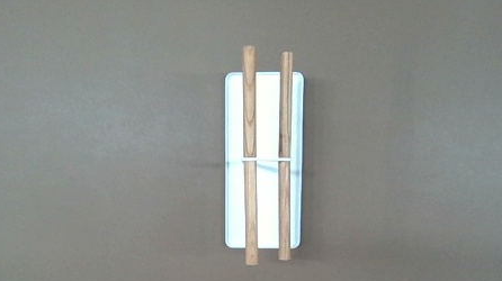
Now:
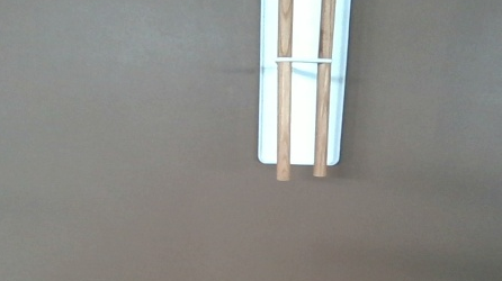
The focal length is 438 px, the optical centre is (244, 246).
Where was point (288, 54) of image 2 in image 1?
[253, 154]
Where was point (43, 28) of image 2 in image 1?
[22, 127]
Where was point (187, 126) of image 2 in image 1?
[158, 214]
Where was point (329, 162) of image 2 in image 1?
[292, 245]
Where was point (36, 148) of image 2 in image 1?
[7, 237]
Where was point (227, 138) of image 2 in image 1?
[196, 225]
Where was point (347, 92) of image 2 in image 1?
[303, 183]
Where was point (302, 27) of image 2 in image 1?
[262, 130]
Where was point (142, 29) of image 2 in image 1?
[117, 129]
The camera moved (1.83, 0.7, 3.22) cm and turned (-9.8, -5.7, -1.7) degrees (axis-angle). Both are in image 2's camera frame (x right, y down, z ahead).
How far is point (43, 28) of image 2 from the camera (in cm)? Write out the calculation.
Same point in image 1: (22, 127)
Lens distortion: small
Without the rotation = (22, 127) rotated by (9.8, 5.7, 1.7) degrees = (67, 43)
Parallax in x = 67 - 43 = 24 px
Pixels from centre = 67 - 244 = -177 px
Depth = (focal length * move right - pixels from centre * move ahead) / parallax = (438 * 1.83 - (-177) * 3.22) / 24 = (801.54 - (-569.94)) / 24 = 1371.48 / 24 = 57.1 cm
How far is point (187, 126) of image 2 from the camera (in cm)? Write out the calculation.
Same point in image 1: (158, 214)
Lens distortion: small
Without the rotation = (158, 214) rotated by (9.8, 5.7, 1.7) degrees = (203, 136)
Parallax in x = 203 - 187 = 16 px
Pixels from centre = 203 - 244 = -41 px
Depth = (focal length * move right - pixels from centre * move ahead) / parallax = (438 * 1.83 - (-41) * 3.22) / 16 = (801.54 - (-132.02)) / 16 = 933.56 / 16 = 58.3 cm
